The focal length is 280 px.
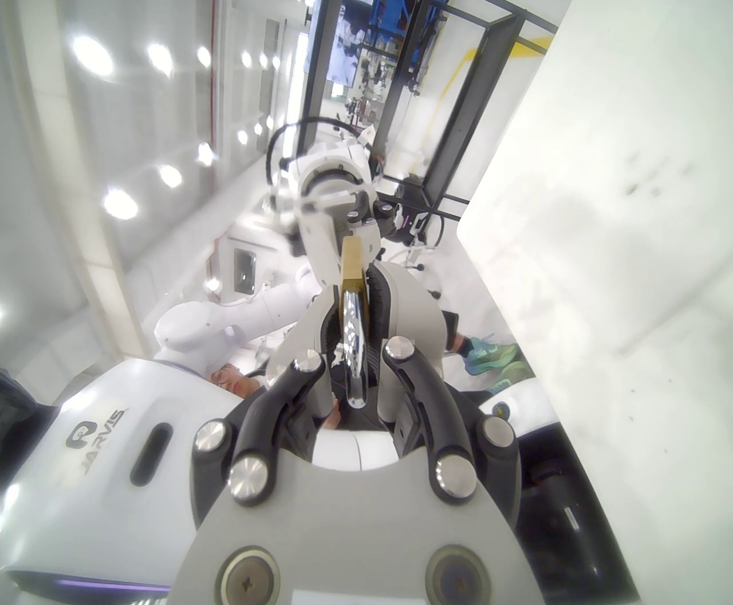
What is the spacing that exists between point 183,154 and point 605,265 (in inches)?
192.41

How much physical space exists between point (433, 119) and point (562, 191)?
12.394ft

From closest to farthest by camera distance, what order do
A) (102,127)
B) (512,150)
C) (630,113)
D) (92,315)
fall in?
(630,113) → (512,150) → (102,127) → (92,315)

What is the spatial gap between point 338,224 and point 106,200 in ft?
13.210

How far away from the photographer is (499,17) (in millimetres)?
1008

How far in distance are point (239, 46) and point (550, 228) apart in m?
5.646

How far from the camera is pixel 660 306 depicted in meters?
0.200

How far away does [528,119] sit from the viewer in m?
0.418

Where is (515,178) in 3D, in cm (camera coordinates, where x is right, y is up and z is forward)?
(24.7, 18.0, 42.5)

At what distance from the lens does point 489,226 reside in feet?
1.548

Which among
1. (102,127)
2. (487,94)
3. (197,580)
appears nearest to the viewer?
(197,580)

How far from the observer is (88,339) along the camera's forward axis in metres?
3.274

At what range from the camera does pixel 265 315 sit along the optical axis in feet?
1.846

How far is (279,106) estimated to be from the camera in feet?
16.540

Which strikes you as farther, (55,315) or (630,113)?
(55,315)

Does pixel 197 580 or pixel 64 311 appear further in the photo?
pixel 64 311

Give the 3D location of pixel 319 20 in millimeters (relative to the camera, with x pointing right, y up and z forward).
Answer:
(-151, 1039, 1000)

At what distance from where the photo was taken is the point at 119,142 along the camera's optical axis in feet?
9.537

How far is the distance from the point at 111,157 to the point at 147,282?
5.208 feet

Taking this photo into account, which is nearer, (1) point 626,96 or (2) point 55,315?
(1) point 626,96

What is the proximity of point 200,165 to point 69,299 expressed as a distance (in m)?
2.522

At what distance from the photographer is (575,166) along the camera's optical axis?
1.021ft

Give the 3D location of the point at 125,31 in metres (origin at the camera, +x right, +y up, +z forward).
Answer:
(-2.400, 2.681, 2.532)
